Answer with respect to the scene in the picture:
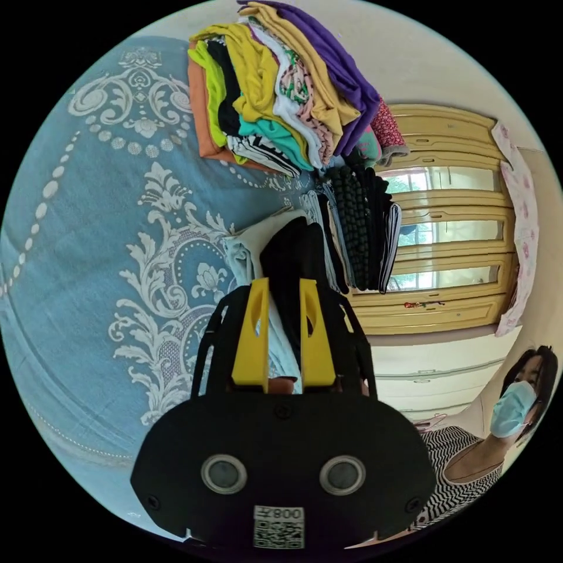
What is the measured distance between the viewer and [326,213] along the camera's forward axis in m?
0.563

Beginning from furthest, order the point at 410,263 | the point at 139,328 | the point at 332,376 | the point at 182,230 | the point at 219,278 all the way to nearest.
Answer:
the point at 410,263 → the point at 219,278 → the point at 182,230 → the point at 139,328 → the point at 332,376

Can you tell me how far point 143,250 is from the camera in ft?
0.462

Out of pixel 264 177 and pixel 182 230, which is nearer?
pixel 182 230

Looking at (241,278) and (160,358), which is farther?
(241,278)

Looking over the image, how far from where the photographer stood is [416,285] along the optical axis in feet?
3.717

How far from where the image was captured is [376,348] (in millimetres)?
1466

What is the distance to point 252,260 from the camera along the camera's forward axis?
0.210 meters

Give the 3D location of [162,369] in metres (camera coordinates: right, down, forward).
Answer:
(-0.143, 0.097, 0.148)

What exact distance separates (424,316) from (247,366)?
5.740 feet

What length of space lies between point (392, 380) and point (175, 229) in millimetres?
2381

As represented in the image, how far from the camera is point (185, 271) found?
0.190m

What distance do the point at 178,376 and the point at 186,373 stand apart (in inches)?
0.46

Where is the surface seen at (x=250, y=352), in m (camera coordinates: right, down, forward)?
(-0.016, 0.030, 0.072)

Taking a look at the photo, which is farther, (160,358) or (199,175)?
(199,175)

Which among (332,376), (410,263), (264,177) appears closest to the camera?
(332,376)

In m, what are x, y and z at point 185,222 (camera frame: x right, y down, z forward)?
(-0.132, -0.086, 0.188)

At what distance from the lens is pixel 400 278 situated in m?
1.180

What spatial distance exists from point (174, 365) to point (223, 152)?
0.337m

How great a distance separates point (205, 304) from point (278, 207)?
313 mm

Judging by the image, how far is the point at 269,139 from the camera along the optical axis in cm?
18.8

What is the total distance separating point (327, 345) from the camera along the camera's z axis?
0.075 m

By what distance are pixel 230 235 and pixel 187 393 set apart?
0.248 metres
